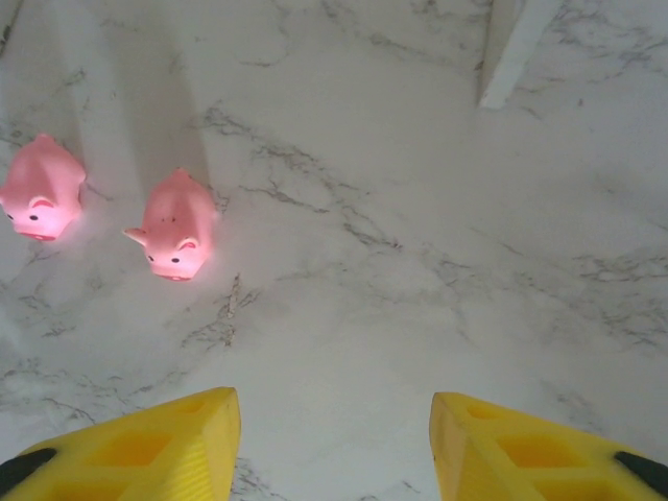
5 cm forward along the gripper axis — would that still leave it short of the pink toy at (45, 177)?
Yes

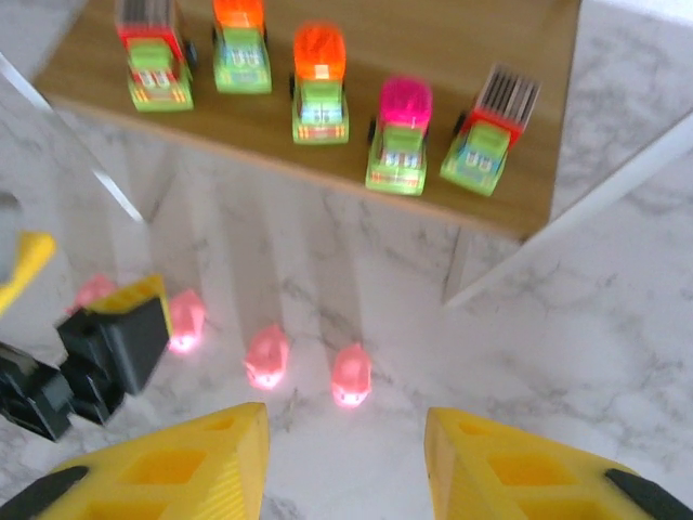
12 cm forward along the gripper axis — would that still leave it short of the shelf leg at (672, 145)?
No

